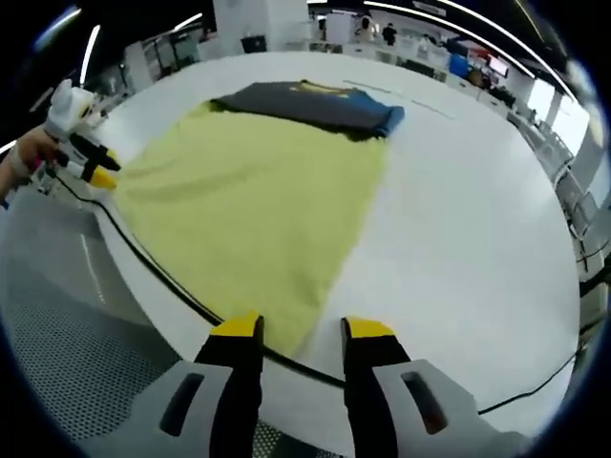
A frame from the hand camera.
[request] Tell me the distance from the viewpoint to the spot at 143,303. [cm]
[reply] 12.2
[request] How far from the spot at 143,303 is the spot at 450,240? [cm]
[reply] 27.1
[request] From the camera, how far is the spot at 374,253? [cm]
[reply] 14.4
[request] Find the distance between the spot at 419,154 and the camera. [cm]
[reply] 21.8
